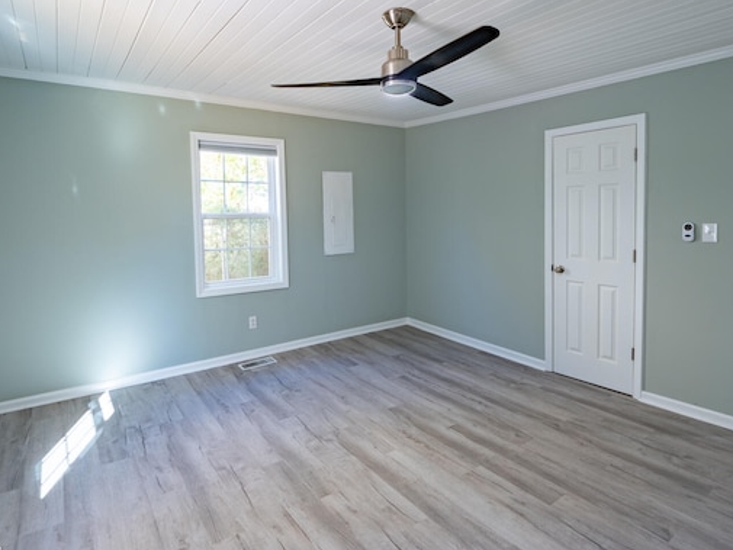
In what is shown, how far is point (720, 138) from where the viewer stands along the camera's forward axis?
3090 mm

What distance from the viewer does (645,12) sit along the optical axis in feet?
8.02

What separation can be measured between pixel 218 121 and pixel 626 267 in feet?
12.1

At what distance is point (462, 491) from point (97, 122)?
3.69 meters

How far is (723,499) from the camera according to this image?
2376 mm

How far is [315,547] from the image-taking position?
6.47 ft

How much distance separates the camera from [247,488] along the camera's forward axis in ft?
7.80

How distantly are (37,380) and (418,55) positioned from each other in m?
3.73

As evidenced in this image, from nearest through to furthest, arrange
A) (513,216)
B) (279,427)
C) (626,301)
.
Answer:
1. (279,427)
2. (626,301)
3. (513,216)

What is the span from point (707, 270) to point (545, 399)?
56.3 inches

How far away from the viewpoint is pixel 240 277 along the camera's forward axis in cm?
436

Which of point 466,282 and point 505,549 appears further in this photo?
point 466,282

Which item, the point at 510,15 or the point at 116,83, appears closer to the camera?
the point at 510,15

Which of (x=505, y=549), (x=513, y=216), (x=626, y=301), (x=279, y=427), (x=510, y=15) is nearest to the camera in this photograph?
(x=505, y=549)

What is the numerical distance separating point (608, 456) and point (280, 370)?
2.62m

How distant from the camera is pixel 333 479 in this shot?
2.48m

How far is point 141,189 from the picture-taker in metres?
3.62

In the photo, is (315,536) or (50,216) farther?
(50,216)

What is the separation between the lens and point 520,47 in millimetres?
2877

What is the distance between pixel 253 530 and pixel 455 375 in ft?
7.92

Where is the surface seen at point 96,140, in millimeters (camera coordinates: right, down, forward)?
(-2172, -1085, 3375)

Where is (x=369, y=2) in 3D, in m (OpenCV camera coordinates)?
(0.01, -1.36, 2.19)

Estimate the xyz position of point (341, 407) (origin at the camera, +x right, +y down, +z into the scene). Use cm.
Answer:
(-20, 101, 340)
